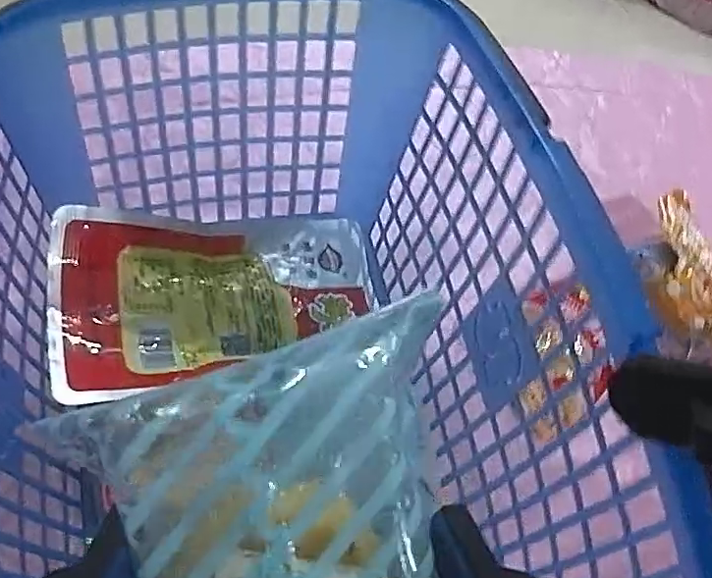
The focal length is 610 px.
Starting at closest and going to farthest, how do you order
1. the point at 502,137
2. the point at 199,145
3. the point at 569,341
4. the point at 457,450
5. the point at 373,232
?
the point at 569,341 < the point at 502,137 < the point at 457,450 < the point at 199,145 < the point at 373,232

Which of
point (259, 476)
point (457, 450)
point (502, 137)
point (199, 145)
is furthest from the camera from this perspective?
point (199, 145)

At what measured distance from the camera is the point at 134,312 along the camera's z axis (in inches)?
8.72

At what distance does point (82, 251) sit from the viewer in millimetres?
218

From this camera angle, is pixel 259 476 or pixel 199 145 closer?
pixel 259 476

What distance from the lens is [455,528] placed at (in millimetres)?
102

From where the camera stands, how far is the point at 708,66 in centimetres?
142.8

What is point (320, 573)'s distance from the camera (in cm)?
9.4

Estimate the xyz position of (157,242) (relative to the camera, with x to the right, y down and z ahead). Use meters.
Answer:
(-0.080, -0.020, 0.236)

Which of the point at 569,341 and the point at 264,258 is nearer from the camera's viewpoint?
the point at 569,341

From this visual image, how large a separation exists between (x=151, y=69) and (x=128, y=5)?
0.03m

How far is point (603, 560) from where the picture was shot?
0.441ft

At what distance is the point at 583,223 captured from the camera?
5.85 inches

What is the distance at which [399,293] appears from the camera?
256 mm

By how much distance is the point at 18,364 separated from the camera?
17.4cm

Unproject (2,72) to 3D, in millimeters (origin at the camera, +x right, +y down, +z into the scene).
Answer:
(-118, -79, 172)

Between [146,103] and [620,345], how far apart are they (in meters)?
0.19

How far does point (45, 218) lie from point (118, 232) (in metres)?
0.03

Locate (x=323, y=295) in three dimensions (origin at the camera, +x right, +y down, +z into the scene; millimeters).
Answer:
(-14, 3, 261)

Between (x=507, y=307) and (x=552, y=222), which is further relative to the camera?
(x=507, y=307)

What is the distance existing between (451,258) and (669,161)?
265 mm

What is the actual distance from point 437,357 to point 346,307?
0.06 meters

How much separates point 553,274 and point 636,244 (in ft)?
0.62
